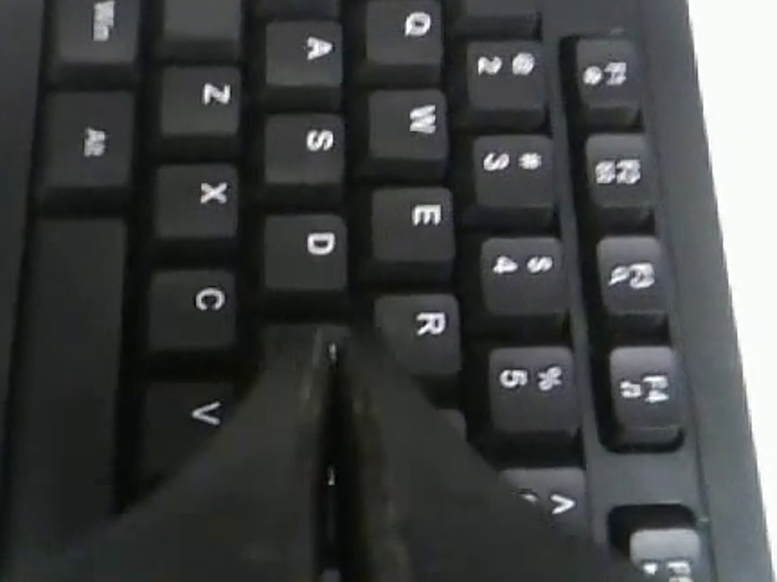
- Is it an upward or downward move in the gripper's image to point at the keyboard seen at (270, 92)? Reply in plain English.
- To point right at the keyboard seen at (270, 92), the image-frame shift for the gripper is up.
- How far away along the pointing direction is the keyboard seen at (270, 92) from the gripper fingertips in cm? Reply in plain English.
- The approach-axis offset between the TCP and the keyboard seen at (270, 92) is 6.0 cm.
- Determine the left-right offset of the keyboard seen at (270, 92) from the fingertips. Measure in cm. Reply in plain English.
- Seen from the wrist camera, the keyboard seen at (270, 92) is offset from the fingertips by 1.1 cm left.
